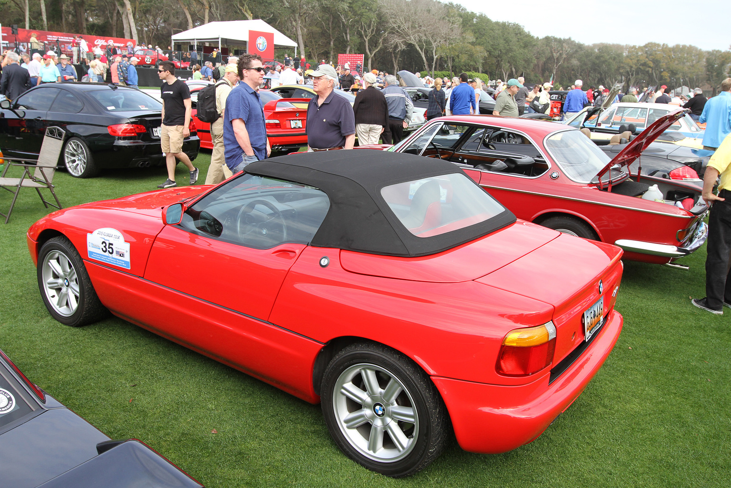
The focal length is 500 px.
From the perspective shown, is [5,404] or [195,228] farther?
[195,228]

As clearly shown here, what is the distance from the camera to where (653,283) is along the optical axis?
5.52m

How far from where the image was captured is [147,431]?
278 cm

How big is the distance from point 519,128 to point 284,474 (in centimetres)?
450

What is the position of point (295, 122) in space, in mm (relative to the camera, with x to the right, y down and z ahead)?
(-1477, -2558, 10578)

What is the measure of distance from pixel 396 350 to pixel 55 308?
9.90 feet

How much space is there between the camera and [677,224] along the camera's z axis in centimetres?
472

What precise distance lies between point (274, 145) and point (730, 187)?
794 centimetres

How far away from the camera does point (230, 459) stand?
8.52ft

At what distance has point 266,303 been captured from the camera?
8.86 ft

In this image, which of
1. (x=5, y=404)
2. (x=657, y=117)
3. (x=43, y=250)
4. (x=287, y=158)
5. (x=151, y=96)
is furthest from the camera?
(x=657, y=117)

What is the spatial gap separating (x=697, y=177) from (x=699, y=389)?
14.1ft

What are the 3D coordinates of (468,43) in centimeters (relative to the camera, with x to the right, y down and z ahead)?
(1484, -2895, 7275)

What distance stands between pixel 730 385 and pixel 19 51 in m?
34.0

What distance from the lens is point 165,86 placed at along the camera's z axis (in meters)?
7.66

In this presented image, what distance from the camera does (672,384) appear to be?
3.50m

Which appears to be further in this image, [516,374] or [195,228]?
[195,228]

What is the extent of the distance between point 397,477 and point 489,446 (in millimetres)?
535

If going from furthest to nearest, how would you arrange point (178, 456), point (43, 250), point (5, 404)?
point (43, 250) → point (178, 456) → point (5, 404)

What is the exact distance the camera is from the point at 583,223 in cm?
521

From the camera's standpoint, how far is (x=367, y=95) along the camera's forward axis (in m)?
8.34

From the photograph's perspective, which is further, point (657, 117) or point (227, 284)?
point (657, 117)

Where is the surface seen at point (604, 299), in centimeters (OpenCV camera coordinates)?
(130, 31, 275)
